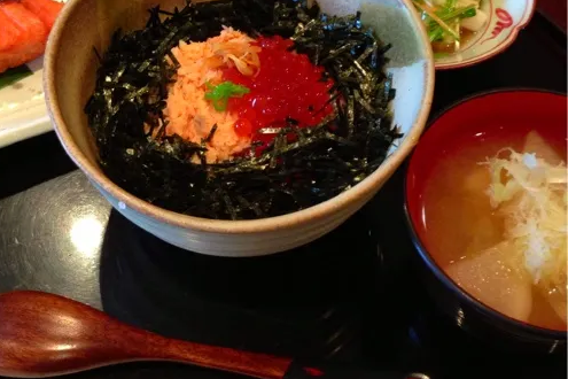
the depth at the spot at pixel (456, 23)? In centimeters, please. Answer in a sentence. The photo places the spot at pixel (456, 23) at a depth of 50.6 centimetres.
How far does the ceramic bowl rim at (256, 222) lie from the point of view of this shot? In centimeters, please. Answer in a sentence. From the viewpoint of this photo, the ceramic bowl rim at (256, 222) is 35.8 centimetres away.
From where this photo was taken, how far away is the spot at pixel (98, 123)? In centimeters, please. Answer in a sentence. From the viewpoint of this photo, the spot at pixel (98, 123) is 42.2 centimetres away.
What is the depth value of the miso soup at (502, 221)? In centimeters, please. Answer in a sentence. In camera coordinates, the miso soup at (502, 221) has a depth of 40.9 centimetres.
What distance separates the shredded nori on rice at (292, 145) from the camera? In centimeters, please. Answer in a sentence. The photo places the shredded nori on rice at (292, 145) at a depth of 41.7 centimetres.
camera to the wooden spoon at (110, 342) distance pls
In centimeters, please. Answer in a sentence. The scene depth at the wooden spoon at (110, 342) is 39.1 centimetres.
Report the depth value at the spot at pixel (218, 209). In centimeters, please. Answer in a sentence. The spot at pixel (218, 209) appears at a camera distance of 40.0 centimetres.
